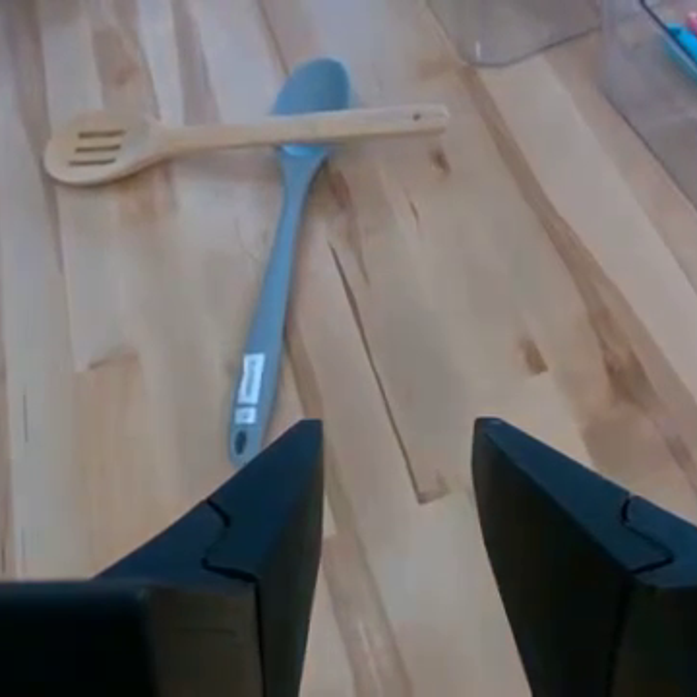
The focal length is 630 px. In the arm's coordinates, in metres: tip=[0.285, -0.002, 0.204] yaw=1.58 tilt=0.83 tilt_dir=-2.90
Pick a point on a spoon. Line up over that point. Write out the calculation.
Spoon: pixel (277, 252)
Where the gripper would land: (484, 572)
Offset right in the picture: about -0.105 m
Offset up in the picture: about 0.183 m
Picture right, in the arm's axes = (cos(yaw), sin(yaw)) = (cos(1.58), sin(1.58)) = (-0.009, 1.000)
Picture up, in the arm's axes = (-sin(yaw), cos(yaw)) = (-1.000, -0.009)
Move = offset right * picture right + offset up * picture up = -0.105 * (-0.009, 1.000) + 0.183 * (-1.000, -0.009) = (-0.182, -0.107) m
Target = tip + move = (0.285, -0.002) + (-0.182, -0.107) = (0.103, -0.109) m
Length of the move = sqrt((-0.182)^2 + (-0.107)^2) = 0.211 m
Lined up before the move (within 0.02 m)? 0.211 >= 0.02, so no
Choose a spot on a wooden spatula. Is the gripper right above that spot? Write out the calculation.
Wooden spatula: pixel (242, 136)
Where the gripper would land: (484, 572)
Offset right in the picture: about -0.129 m
Offset up in the picture: about 0.267 m
Picture right, in the arm's axes = (cos(yaw), sin(yaw)) = (cos(1.58), sin(1.58)) = (-0.009, 1.000)
Picture up, in the arm's axes = (-sin(yaw), cos(yaw)) = (-1.000, -0.009)
Move = offset right * picture right + offset up * picture up = -0.129 * (-0.009, 1.000) + 0.267 * (-1.000, -0.009) = (-0.266, -0.131) m
Target = tip + move = (0.285, -0.002) + (-0.266, -0.131) = (0.019, -0.133) m
Length of the move = sqrt((-0.266)^2 + (-0.131)^2) = 0.297 m
Lined up (within 0.02 m)? 0.297 >= 0.02, so no
